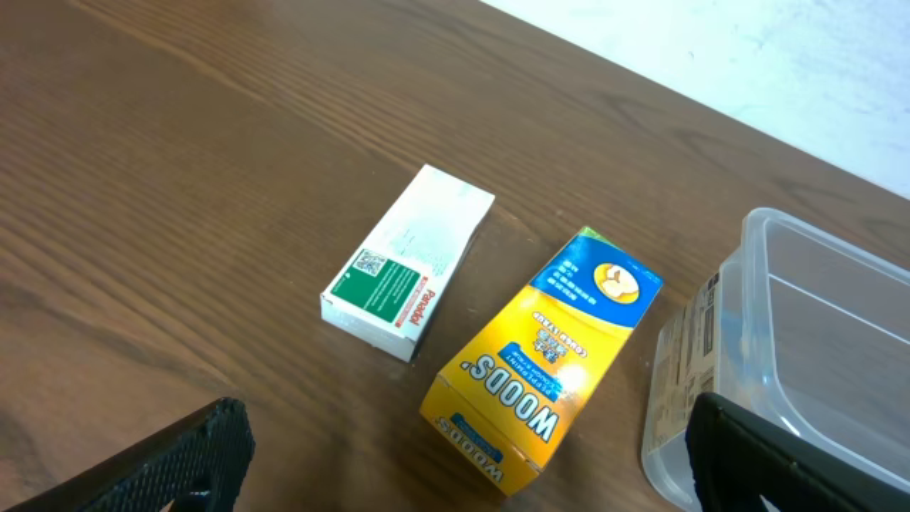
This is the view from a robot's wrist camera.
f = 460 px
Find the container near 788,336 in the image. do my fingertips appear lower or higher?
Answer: lower
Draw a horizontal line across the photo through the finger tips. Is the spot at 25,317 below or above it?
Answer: above
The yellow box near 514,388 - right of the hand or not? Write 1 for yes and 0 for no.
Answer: 1
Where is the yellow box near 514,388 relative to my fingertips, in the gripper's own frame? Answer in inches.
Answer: 0.9 right, 2.6 down, 3.2 forward
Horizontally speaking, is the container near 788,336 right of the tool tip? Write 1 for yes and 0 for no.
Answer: 1
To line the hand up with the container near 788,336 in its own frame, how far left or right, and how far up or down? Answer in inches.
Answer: 6.8 right, 2.8 down
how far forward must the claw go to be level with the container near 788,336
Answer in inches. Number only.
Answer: 5.0
